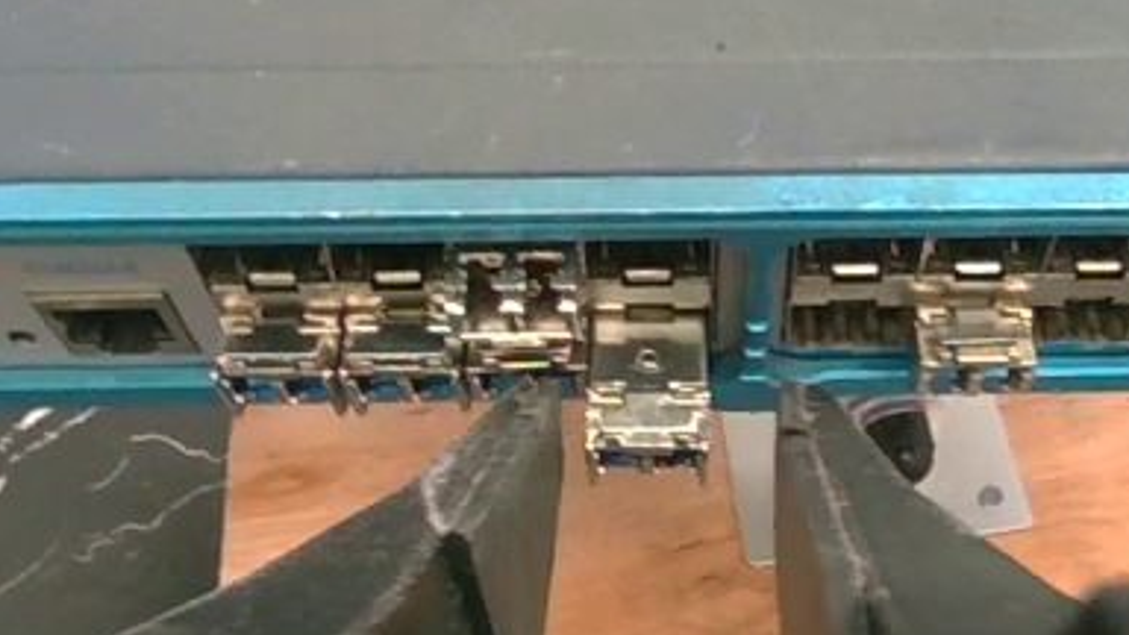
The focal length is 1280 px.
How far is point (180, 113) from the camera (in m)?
0.134
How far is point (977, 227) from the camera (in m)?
0.133
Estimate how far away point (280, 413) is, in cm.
44.4
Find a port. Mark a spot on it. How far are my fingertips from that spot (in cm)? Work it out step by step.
Where the fingertips would meet: pixel (660, 411), depth ≈ 14.9 cm
Port: pixel (107, 321), depth ≈ 15.1 cm
Forward = object depth - fingertip depth = 15.1 - 14.9 = 0.2 cm
Right of the fingertips ≈ -6.6 cm
Down from the fingertips ≈ -1.0 cm
Straight-line distance = √(forward² + right² + down²) = √(0.2² + (-6.6)² + (-1.0)²) = 6.7 cm
